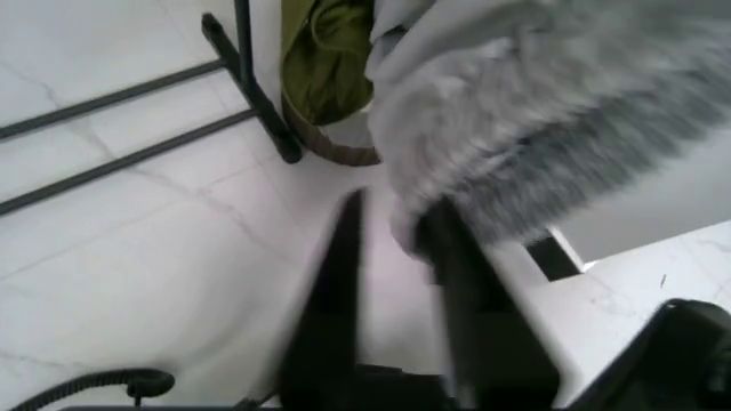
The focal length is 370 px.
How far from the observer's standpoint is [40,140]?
0.69 m

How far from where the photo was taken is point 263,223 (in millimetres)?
737

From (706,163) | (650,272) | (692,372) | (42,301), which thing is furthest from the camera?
(650,272)

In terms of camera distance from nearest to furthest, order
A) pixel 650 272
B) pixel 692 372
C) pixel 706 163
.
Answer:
1. pixel 692 372
2. pixel 706 163
3. pixel 650 272

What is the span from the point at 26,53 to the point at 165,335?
0.65 meters

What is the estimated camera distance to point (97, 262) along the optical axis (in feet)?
2.10

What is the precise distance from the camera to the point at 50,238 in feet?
2.08

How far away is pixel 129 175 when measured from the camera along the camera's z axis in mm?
703

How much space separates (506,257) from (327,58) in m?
0.65

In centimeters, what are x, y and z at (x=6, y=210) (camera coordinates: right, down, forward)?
(-61.7, 0.7, 62.8)

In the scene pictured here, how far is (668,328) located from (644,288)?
2.458ft

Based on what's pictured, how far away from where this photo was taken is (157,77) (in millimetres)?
790

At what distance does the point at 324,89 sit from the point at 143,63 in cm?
62.6

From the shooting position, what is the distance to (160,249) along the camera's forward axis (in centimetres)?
67.1

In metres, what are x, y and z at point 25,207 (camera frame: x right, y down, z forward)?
(-0.596, 0.001, 0.641)

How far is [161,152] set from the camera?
73.0 cm

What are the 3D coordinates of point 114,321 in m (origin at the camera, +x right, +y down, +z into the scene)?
(-0.419, 0.193, 0.613)

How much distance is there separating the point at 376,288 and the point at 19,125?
0.74 metres

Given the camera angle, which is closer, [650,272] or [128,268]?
[128,268]

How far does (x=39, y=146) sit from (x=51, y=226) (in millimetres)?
165

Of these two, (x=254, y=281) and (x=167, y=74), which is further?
(x=167, y=74)

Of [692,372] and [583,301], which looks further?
[583,301]

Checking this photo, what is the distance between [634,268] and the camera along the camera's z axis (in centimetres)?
91.5
